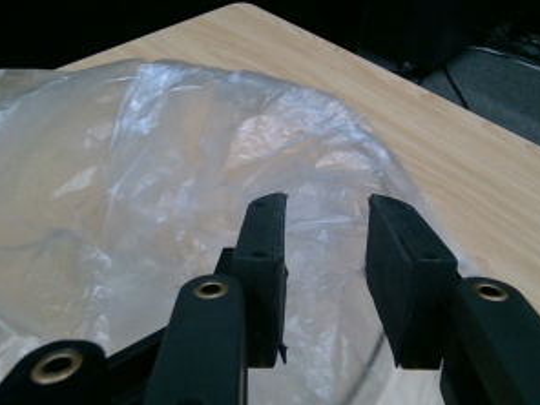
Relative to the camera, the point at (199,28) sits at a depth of 54.4cm.
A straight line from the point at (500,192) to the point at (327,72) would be 23.6cm long.
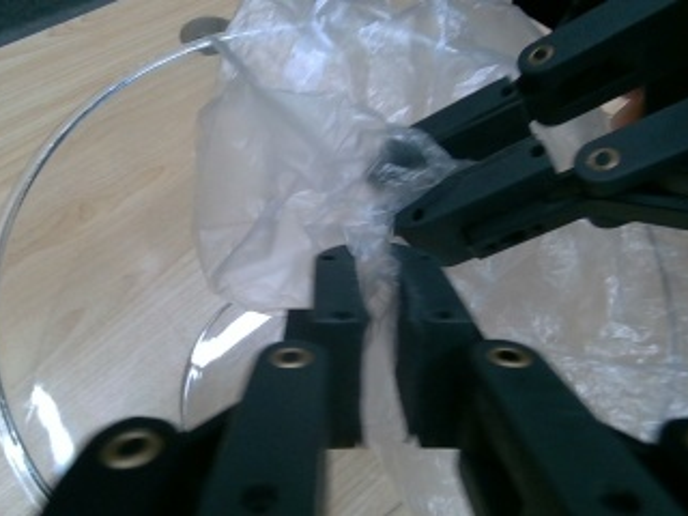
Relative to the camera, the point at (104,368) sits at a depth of 24.3cm.
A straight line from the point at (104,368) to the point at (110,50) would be 26.2cm long.
